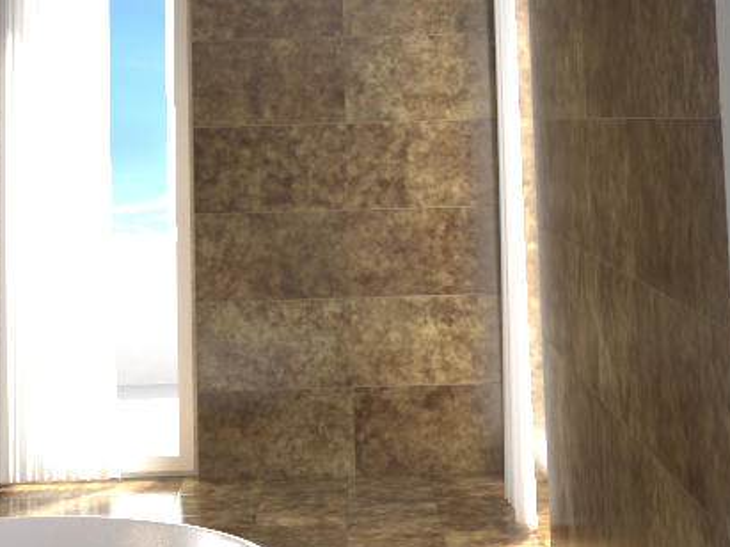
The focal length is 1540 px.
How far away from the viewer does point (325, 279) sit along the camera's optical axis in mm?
6459

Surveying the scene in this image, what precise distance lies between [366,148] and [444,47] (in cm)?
53

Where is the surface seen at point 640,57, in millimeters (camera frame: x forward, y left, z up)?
(3268, -590, 458)

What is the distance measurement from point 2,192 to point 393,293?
1657mm

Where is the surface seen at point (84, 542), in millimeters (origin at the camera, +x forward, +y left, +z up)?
(5114, 884, -820)

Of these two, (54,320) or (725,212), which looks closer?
(725,212)

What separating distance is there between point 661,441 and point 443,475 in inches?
128

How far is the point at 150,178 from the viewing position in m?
22.4

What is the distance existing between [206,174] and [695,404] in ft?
12.2

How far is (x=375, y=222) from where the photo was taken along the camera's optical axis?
644 cm

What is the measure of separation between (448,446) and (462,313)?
0.53m

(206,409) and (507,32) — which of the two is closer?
(507,32)

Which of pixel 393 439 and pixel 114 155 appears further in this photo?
pixel 114 155

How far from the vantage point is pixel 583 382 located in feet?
14.4

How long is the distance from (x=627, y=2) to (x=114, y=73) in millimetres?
19227

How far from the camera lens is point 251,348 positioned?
21.3 ft

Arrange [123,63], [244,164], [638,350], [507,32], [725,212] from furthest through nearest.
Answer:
1. [123,63]
2. [244,164]
3. [507,32]
4. [638,350]
5. [725,212]

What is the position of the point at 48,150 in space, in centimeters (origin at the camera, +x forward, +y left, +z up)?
(636, 130, 51)

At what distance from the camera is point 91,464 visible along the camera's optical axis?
6.47m

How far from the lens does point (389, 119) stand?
21.0 ft

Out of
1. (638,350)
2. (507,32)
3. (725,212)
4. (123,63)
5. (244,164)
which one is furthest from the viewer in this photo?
(123,63)

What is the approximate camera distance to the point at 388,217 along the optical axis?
6436mm

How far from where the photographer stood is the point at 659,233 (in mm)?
3187
